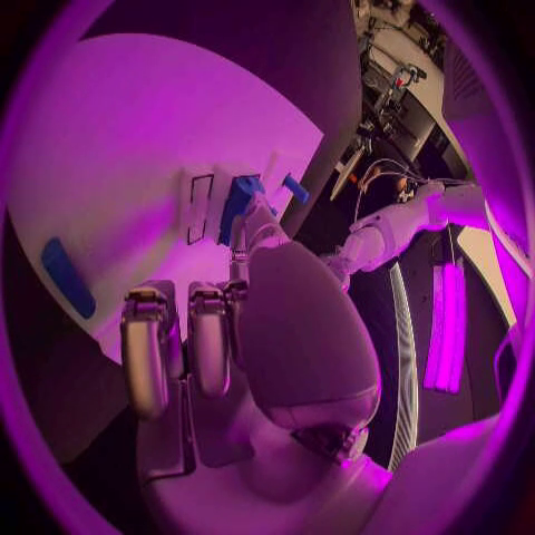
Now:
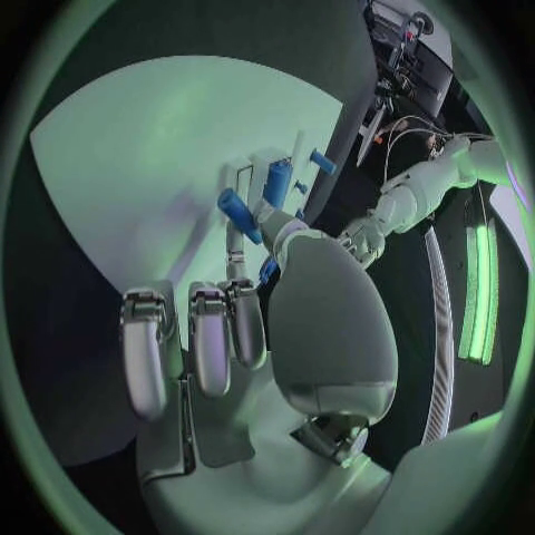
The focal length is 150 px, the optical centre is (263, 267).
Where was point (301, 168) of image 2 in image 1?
[272, 191]
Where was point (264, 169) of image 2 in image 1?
[227, 183]
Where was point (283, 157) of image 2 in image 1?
[250, 174]
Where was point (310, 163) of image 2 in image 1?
[282, 187]
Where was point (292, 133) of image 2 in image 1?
[265, 151]
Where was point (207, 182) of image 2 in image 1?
[160, 185]
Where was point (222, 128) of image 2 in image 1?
[183, 127]
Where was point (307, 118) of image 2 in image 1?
[283, 139]
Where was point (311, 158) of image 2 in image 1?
[284, 183]
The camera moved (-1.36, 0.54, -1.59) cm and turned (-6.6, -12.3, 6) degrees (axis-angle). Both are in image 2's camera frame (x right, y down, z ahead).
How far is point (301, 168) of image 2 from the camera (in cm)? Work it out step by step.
In image 1: (272, 191)
Lens distortion: too large to triangulate
Estimated depth ≈ 22.6 cm
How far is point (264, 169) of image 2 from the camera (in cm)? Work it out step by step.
In image 1: (227, 183)
Lens distortion: too large to triangulate
Estimated depth ≈ 13.2 cm
